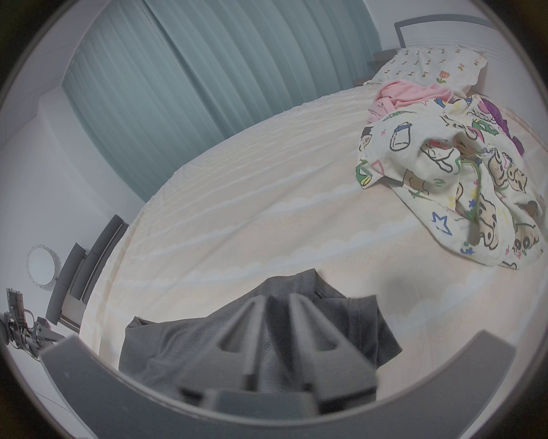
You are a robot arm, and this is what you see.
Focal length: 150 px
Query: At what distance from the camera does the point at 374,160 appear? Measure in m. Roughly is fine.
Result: roughly 0.14 metres
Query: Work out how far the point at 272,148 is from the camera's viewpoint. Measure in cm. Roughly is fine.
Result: roughly 39 centimetres
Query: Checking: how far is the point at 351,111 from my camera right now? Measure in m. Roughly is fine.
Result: roughly 0.37 metres
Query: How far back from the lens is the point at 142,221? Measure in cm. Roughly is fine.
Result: roughly 58 centimetres
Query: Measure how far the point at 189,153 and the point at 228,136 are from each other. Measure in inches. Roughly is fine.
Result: roughly 19 inches
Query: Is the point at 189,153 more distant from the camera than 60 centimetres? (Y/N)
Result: Y
